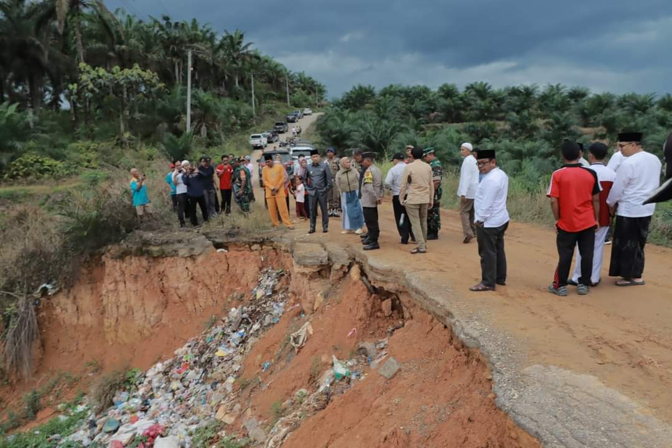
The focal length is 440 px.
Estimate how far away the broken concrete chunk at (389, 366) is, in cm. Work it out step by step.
Opposite edges: (395, 359), (381, 375)
Real size ≈ 23.2 cm
Apparent size = √((395 − 381)² + (375 − 359)²) = 21 px
Distance from the camera = focal length × real size / apparent size = 440 × 23.2 / 21 = 486.1 cm
